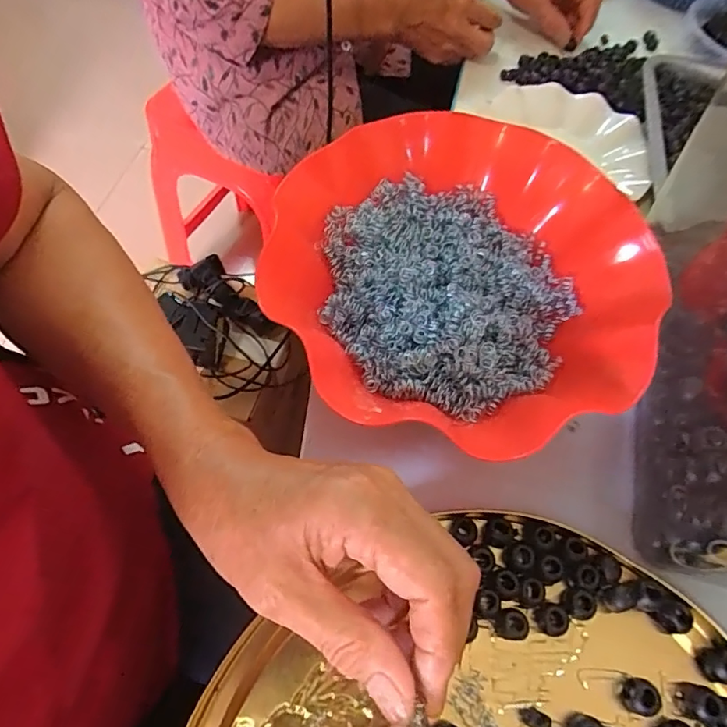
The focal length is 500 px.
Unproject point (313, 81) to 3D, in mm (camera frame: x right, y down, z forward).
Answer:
(-64, -367, 657)

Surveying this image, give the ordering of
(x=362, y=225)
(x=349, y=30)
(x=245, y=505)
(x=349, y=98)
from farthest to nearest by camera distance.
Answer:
(x=349, y=98), (x=349, y=30), (x=362, y=225), (x=245, y=505)

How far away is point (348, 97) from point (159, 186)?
0.40 m

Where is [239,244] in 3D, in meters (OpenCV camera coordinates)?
(-0.336, -0.323, 1.370)

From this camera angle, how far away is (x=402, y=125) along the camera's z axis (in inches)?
13.47

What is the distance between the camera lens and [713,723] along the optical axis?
9.47 inches

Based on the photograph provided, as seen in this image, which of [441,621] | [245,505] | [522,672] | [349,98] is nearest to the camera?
[441,621]

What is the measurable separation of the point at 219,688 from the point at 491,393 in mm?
209

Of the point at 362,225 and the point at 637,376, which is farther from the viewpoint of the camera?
the point at 362,225

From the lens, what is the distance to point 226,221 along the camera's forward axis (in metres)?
1.28

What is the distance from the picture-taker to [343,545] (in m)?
0.18

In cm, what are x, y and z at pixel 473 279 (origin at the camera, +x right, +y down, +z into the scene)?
(7.0, -5.3, 32.1)

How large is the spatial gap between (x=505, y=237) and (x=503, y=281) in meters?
0.04

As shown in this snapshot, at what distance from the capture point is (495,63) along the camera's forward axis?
23.70 inches

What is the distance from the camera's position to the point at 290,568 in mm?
191

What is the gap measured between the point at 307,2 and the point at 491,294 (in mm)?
446

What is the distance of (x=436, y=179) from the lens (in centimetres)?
38.3

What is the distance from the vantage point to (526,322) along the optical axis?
32.0 centimetres

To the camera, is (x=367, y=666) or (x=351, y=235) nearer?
(x=367, y=666)

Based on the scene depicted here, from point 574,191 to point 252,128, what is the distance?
0.48m

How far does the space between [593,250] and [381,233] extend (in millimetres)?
137

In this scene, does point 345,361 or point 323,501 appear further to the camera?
point 345,361

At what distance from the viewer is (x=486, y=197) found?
1.153 feet
